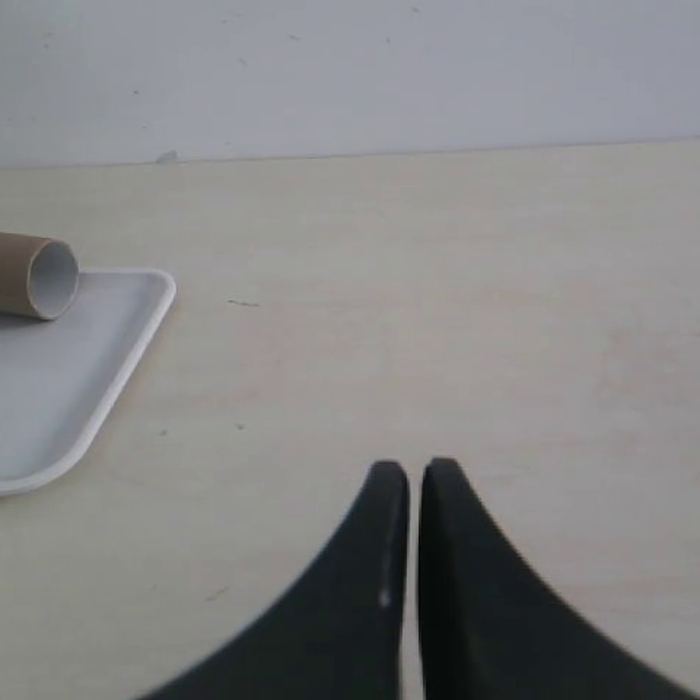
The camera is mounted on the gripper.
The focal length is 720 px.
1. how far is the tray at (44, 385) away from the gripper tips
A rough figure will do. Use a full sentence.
The Euclidean distance from the gripper fingertips to the tray at (44, 385) is 36 centimeters.
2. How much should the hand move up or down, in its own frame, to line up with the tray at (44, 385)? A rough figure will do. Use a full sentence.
The up/down move of the end effector in its own frame that lines it up with the tray at (44, 385) is 11 centimeters down.
